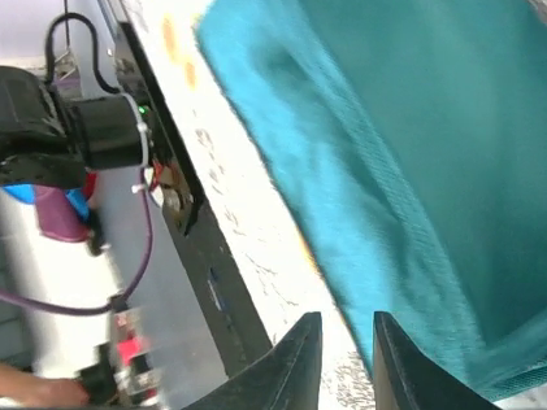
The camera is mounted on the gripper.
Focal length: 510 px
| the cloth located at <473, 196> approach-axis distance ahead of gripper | 1.6 in. |
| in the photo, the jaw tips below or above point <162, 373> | Above. |
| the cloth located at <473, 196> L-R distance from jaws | Right by 1.6 in. |
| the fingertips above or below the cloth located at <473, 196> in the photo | Below. |
